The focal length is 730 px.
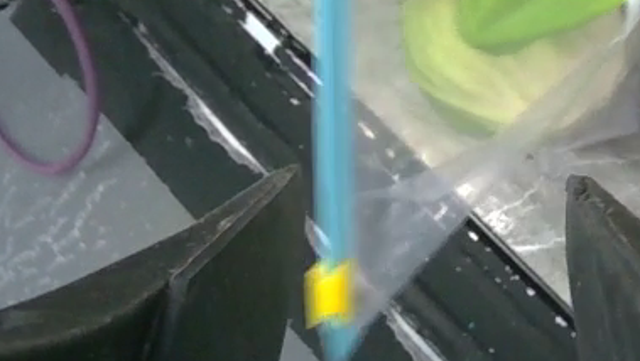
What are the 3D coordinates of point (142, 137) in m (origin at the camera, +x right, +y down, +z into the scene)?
(-0.108, -0.029, 0.487)

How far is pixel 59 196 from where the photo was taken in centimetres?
52.5

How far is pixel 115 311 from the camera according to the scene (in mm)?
83

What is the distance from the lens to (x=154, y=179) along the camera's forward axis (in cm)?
48.6

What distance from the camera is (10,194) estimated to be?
1.797ft

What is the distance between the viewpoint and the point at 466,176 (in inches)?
15.03

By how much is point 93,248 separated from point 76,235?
17 millimetres

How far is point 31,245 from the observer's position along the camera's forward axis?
539 millimetres

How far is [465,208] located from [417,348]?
0.257 feet

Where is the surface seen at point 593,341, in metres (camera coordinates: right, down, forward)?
(0.042, 0.025, 0.110)

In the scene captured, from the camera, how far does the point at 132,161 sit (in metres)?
0.49

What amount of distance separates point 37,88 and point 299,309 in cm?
24.6

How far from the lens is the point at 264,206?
122 millimetres

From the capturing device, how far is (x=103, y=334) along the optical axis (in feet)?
0.24

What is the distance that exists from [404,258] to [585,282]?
0.29m

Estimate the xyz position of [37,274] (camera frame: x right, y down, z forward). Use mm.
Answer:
(-182, 59, 536)
